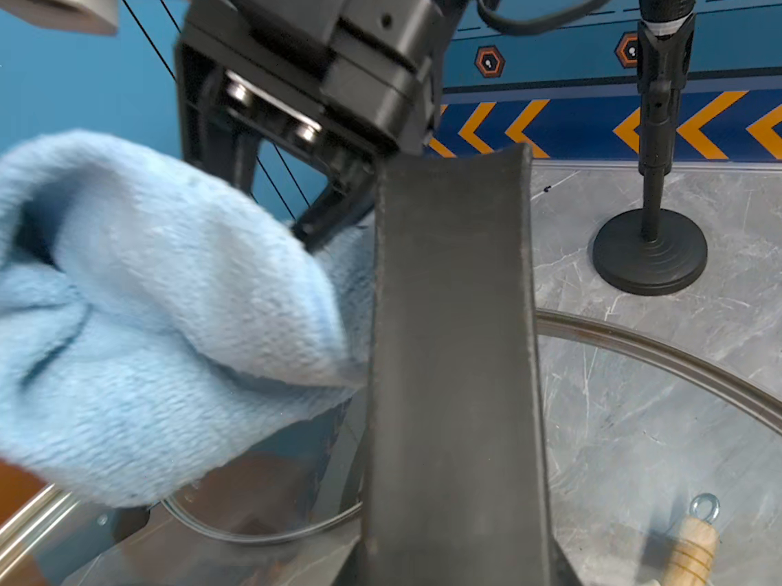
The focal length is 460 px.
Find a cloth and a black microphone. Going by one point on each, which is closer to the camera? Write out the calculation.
Cloth: pixel (131, 326), depth ≈ 13.0 cm
Black microphone: pixel (649, 249), depth ≈ 48.9 cm
Comparison: 13.0 < 48.9
Answer: cloth
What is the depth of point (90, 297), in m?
0.128
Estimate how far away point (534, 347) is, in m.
0.083
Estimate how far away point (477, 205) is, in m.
0.094
